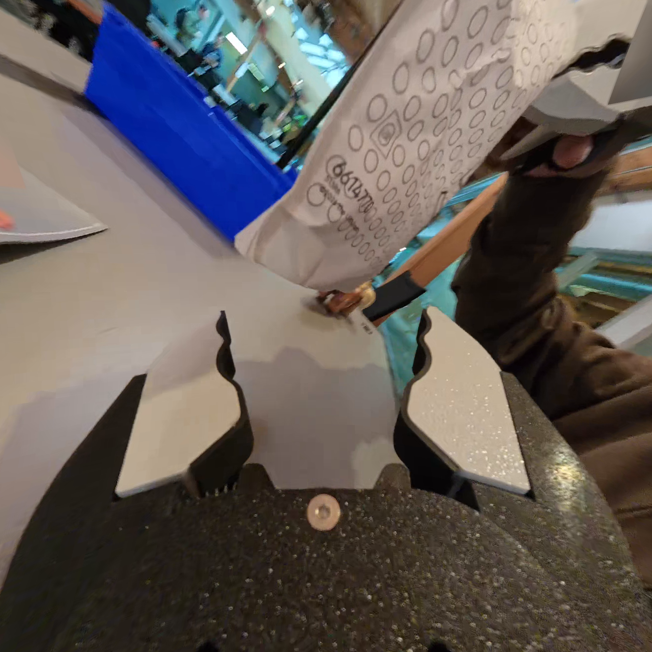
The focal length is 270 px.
**Question:** Which one's nearer, the spot at pixel column 422, row 419 or the spot at pixel column 51, row 419?
**Answer:** spot at pixel column 422, row 419

**Question:** Which is nearer to us in this shot, the spot at pixel column 499, row 338 or the spot at pixel column 356, row 128?
**Answer:** spot at pixel column 356, row 128

**Question:** How much depth separates the spot at pixel column 357, row 100 from the spot at pixel column 621, row 232 in mm? Leave out the unit.
**Answer:** 2401

**Question:** distance from camera to the spot at pixel column 508, row 101 in mm? Leave out the unit.
**Answer:** 97

